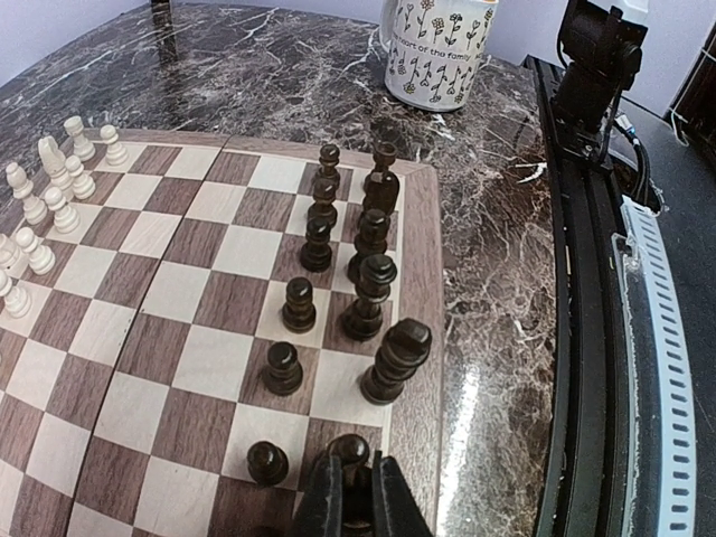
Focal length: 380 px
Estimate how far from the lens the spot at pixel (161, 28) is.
45.0 centimetres.
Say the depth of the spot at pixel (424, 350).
11.4 centimetres.
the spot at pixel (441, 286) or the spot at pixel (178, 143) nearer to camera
The spot at pixel (441, 286).
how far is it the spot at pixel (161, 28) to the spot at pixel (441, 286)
55.8 centimetres.
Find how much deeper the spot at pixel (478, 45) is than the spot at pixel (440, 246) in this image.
8.0 centimetres.
